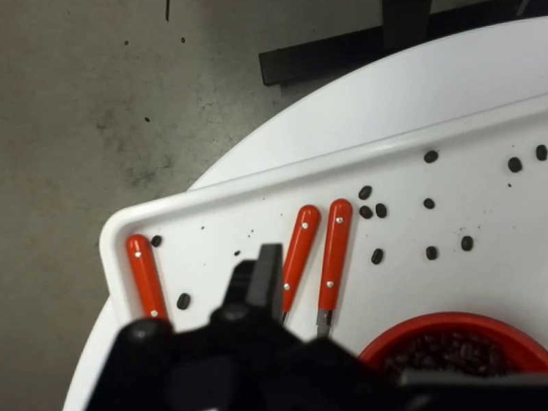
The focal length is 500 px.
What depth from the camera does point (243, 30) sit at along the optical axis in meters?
1.173

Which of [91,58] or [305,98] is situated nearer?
[305,98]

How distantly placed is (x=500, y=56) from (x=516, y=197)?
0.109m

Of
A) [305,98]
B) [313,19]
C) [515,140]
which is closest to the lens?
[515,140]

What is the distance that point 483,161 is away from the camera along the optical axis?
14.53 inches

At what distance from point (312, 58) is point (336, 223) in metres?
0.777

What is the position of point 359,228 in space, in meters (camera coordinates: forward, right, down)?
(0.391, 0.067, 0.018)

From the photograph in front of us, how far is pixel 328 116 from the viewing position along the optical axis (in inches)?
15.73

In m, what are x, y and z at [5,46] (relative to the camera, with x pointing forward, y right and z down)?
(1.295, -0.646, -0.386)

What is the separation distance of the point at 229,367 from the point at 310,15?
3.698 ft

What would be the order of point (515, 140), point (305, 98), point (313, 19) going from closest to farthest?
1. point (515, 140)
2. point (305, 98)
3. point (313, 19)

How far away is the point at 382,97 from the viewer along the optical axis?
1.277 feet

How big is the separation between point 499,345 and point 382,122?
0.186 meters

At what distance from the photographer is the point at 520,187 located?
363 millimetres

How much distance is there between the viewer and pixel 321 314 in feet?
1.269

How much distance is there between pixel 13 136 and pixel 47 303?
1.381 feet

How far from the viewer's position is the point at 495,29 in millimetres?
368

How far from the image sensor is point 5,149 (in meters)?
1.320

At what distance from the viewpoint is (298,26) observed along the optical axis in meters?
1.145

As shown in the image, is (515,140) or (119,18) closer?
(515,140)

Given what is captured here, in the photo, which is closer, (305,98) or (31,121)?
(305,98)

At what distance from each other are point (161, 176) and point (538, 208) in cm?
100.3

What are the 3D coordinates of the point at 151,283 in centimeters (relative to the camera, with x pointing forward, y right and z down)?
(42.5, -9.9, 6.4)
